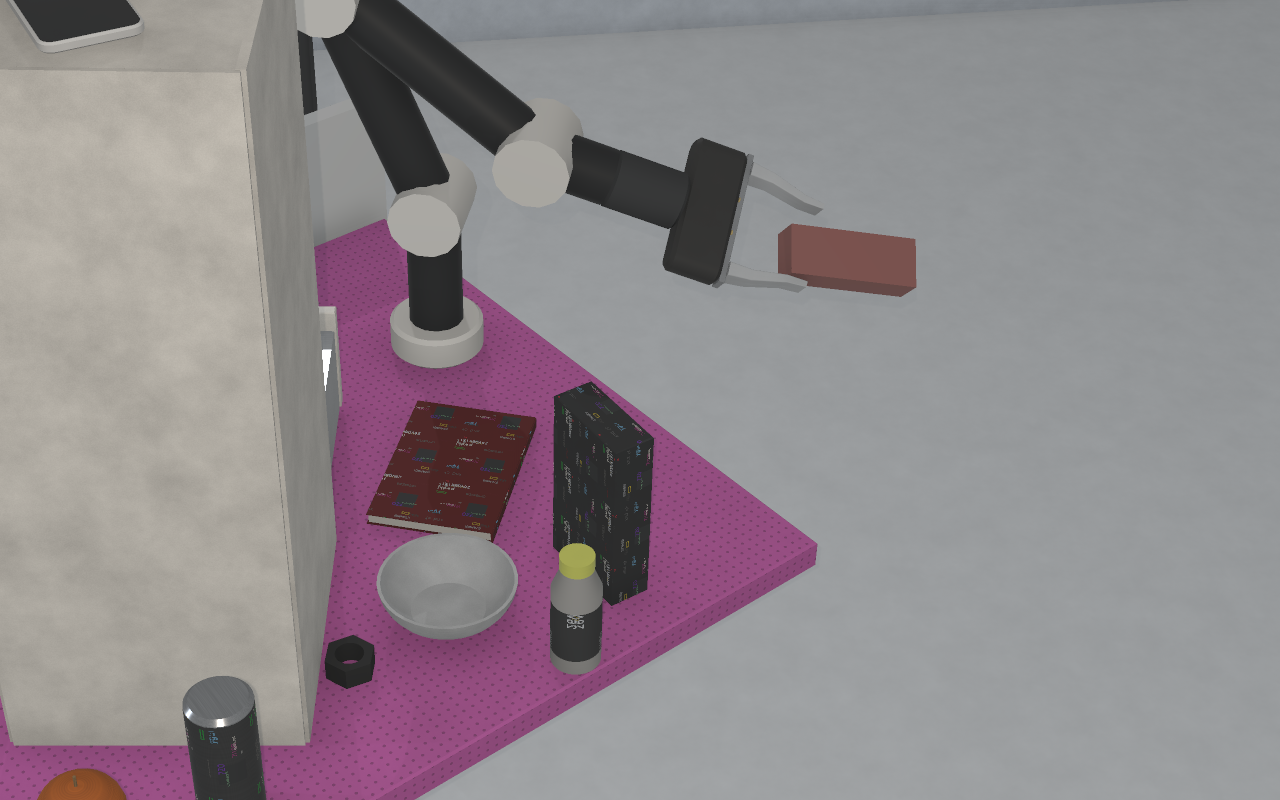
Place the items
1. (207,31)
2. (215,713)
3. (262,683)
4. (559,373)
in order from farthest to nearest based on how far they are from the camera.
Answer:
1. (559,373)
2. (262,683)
3. (215,713)
4. (207,31)

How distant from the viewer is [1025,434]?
358.3cm

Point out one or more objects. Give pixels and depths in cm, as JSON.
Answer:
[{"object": "nut", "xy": [352, 670], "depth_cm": 175.5}, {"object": "bottle", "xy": [576, 611], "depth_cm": 174.1}]

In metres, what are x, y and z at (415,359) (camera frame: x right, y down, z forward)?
(-0.225, -0.041, 2.111)

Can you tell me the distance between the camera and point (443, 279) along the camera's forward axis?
2073 mm

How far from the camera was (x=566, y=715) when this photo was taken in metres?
3.036

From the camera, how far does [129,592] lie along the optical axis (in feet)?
5.265

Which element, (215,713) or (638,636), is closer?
(215,713)

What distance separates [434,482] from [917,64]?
112.97 inches

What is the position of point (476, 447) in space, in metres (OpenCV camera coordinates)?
(-0.155, 0.045, 2.003)

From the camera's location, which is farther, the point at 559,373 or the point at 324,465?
the point at 559,373

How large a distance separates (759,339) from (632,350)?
9.11 inches

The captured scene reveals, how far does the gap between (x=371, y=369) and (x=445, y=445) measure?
157 mm

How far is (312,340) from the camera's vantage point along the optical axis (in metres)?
1.711

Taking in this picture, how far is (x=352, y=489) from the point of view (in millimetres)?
1967

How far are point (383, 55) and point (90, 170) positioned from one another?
574 mm

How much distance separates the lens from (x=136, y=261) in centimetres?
142.0

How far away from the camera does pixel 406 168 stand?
199.6 centimetres
